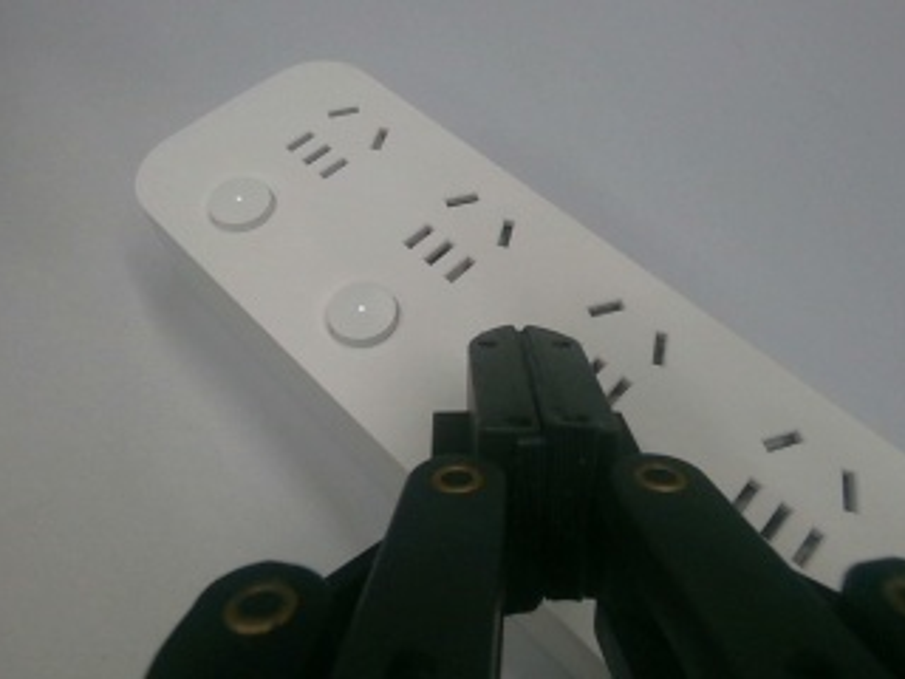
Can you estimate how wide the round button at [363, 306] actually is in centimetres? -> 1.4 cm.
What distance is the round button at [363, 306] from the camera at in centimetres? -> 12.7 cm.
